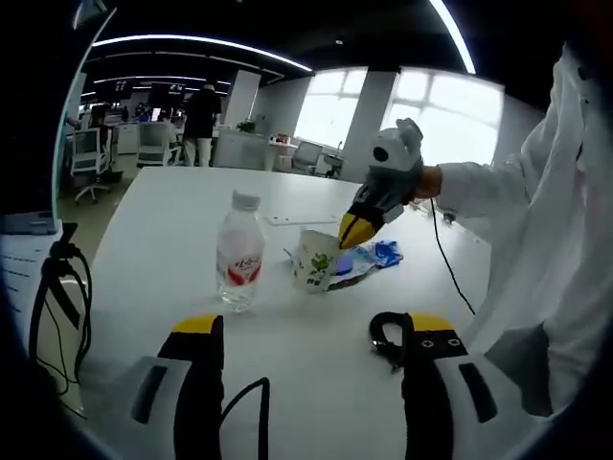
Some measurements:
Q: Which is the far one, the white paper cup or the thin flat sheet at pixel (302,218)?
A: The thin flat sheet
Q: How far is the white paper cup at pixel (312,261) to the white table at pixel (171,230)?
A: 34.1 centimeters
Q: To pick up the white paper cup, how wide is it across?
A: 6.3 centimeters
